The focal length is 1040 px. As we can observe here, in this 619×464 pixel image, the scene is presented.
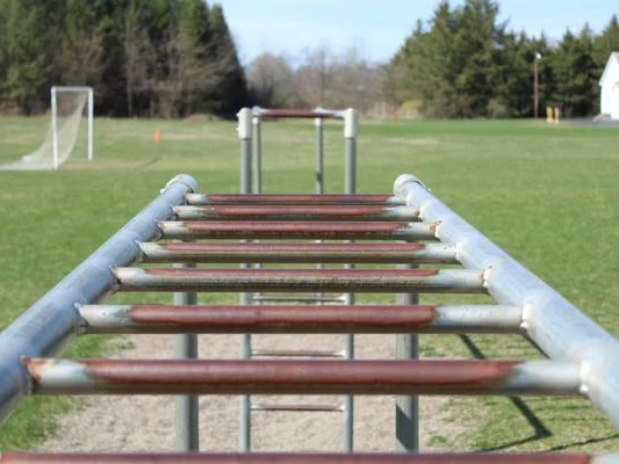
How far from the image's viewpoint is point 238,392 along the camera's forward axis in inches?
53.6

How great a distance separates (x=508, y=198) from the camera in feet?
60.9

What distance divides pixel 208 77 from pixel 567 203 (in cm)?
5860

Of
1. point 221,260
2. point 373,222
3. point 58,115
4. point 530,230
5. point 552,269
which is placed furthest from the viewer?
point 58,115

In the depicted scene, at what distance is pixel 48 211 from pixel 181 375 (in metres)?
15.5

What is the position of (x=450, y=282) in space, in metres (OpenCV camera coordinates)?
(0.28, 0.10, 2.08)

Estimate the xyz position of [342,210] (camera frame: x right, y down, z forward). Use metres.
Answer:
(0.10, -0.06, 3.10)

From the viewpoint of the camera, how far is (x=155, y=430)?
19.4 ft

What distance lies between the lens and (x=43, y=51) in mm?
68088

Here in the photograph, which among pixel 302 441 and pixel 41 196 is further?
pixel 41 196

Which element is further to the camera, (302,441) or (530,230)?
(530,230)

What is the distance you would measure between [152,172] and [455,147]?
14.2 meters

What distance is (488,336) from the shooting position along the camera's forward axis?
819cm

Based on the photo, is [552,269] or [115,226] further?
[115,226]

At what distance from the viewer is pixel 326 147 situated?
35.1 metres

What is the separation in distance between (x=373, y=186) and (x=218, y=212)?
57.6 feet

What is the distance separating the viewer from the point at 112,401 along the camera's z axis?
6528mm

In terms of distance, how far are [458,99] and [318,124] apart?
7285 cm

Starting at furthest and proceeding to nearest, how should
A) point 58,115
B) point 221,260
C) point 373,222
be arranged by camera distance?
point 58,115
point 373,222
point 221,260

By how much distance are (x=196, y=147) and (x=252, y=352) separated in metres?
30.2

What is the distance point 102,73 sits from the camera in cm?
7093

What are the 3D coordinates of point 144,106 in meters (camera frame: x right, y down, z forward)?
(-11.77, -9.00, 74.20)

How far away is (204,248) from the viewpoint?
245cm
